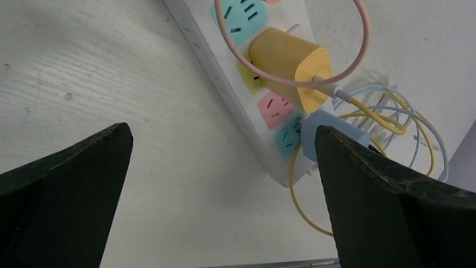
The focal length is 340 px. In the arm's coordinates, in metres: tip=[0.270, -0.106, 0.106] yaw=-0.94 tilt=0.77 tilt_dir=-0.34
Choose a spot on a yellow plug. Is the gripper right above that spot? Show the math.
Yellow plug: at (281, 54)
Spot straight below the gripper: (137, 69)
Error right in the picture ≈ 0.065 m
Error up in the picture ≈ 0.012 m
Picture right, in the arm's axes = (cos(yaw), sin(yaw)) = (cos(-0.94), sin(-0.94)) = (0.590, -0.808)
Picture up, in the arm's axes = (-sin(yaw), cos(yaw)) = (0.808, 0.590)
Move = error right · picture right + error up · picture up = 0.065 · (0.590, -0.808) + 0.012 · (0.808, 0.590) = (0.048, -0.045) m
Goal = tip + move = (0.270, -0.106) + (0.048, -0.045) = (0.318, -0.151) m
Distance to move = √(0.048² + (-0.045)²) = 0.066 m
Lined up (within 0.02 m)? 0.066 ≥ 0.02, so no
